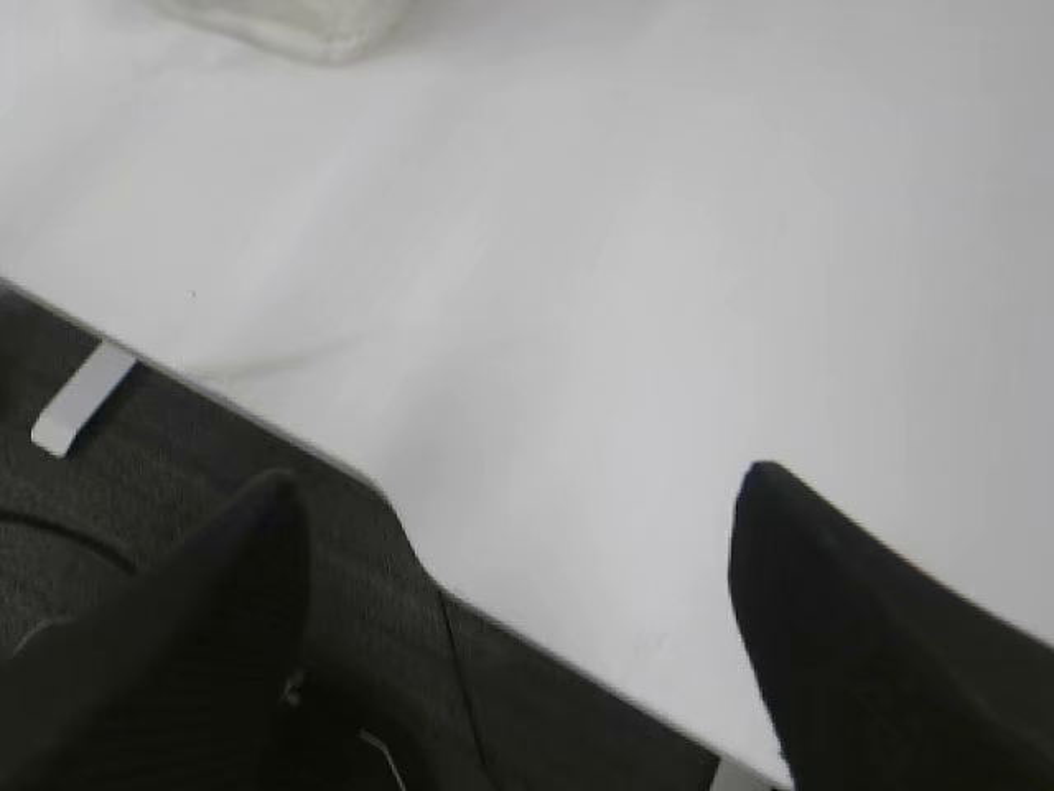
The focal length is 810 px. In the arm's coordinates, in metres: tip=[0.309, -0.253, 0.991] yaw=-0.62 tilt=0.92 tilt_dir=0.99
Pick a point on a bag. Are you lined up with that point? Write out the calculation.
Bag: pixel (313, 25)
Going straight down, the gripper lands at: (553, 763)
Error right in the image ≈ -0.116 m
Error up in the image ≈ 0.340 m
Image right, in the arm's axes = (cos(yaw), sin(yaw)) = (cos(-0.62), sin(-0.62)) = (0.814, -0.581)
Image up, in the arm's axes = (-sin(yaw), cos(yaw)) = (0.581, 0.814)
Move = error right × image right + error up × image up = -0.116 × (0.814, -0.581) + 0.340 × (0.581, 0.814) = (0.103, 0.344) m
Goal = tip + move = (0.309, -0.253) + (0.103, 0.344) = (0.412, 0.091) m
Distance to move = √(0.103² + 0.344²) = 0.359 m
Lined up (within 0.02 m)? 0.359 ≥ 0.02, so no
